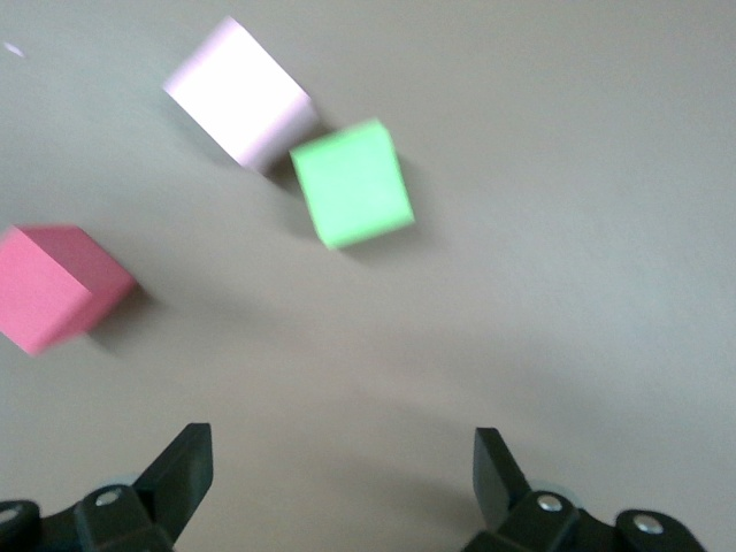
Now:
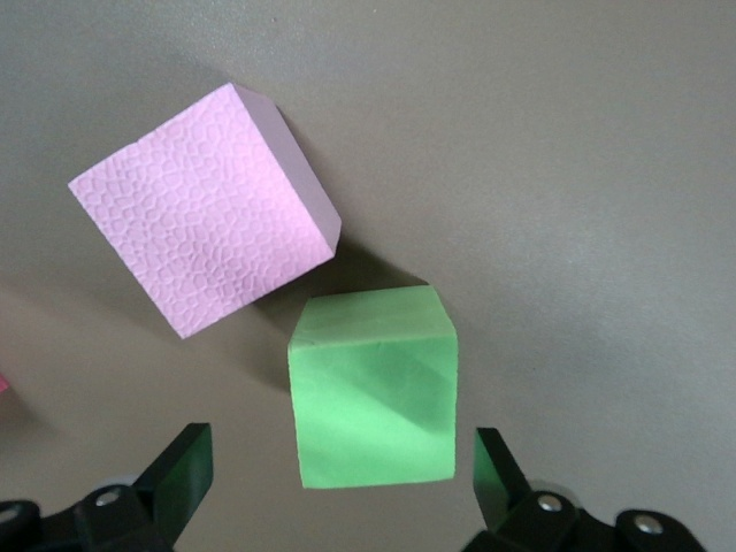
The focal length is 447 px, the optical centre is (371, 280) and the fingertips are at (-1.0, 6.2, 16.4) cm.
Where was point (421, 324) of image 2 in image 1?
[366, 128]
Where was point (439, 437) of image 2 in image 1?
[393, 189]
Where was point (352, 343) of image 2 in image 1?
[330, 146]
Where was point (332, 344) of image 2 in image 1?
[321, 149]
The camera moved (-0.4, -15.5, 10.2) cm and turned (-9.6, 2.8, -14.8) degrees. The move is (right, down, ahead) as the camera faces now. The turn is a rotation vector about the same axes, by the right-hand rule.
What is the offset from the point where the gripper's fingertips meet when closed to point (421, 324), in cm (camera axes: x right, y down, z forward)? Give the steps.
Match in image 1: (366, 128)
Lens distortion: small
With the camera's turn undone = (366, 128) rotated by (9.6, -2.8, 14.8) degrees = (395, 41)
Shift in y = 41 - 324 = -283 px
Pixels from centre = 41 - 280 = -239 px
Depth = (focal length * move down - pixels from centre * move ahead) / shift = (447 * (-15.5) - (-239) * 10.2) / (-283) = (-6928.5 - (-2437.8)) / (-283) = -4490.7 / (-283) = 15.9 cm
Right of the camera = (x - centre x) * depth / focal length = (421 - 371) * 15.9 / 447 = 1.8 cm
Down from the camera = (y - centre y) * depth / focal length = (324 - 280) * 15.9 / 447 = 1.6 cm
Offset = (right, down, depth) - fingertips = (1.8, 1.6, 15.9) - (-1.0, 6.2, 16.4) = (2.8, -4.6, -0.5) cm
Between the fingers? no
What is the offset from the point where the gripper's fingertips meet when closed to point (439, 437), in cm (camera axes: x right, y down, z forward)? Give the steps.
Match in image 1: (393, 189)
Lens distortion: small
With the camera's turn undone = (393, 189) rotated by (9.6, -2.8, 14.8) degrees = (405, 115)
Shift in y = 115 - 437 = -322 px
Pixels from centre = 115 - 280 = -165 px
Depth = (focal length * move down - pixels from centre * move ahead) / shift = (447 * (-15.5) - (-165) * 10.2) / (-322) = (-6928.5 - (-1683)) / (-322) = -5245.5 / (-322) = 16.3 cm
Right of the camera = (x - centre x) * depth / focal length = (439 - 371) * 16.3 / 447 = 2.5 cm
Down from the camera = (y - centre y) * depth / focal length = (437 - 280) * 16.3 / 447 = 5.7 cm
Offset = (right, down, depth) - fingertips = (2.5, 5.7, 16.3) - (-1.0, 6.2, 16.4) = (3.5, -0.5, -0.1) cm
Between the fingers? maybe
